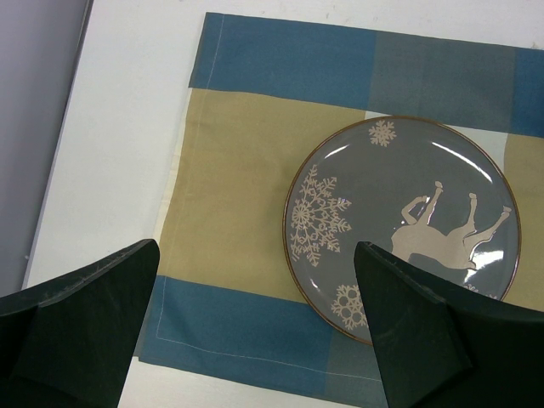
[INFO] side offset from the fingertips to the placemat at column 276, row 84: Right 1.2 centimeters.
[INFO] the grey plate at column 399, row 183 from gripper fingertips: 21.6 centimeters.
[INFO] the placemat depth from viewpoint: 33.8 centimeters.
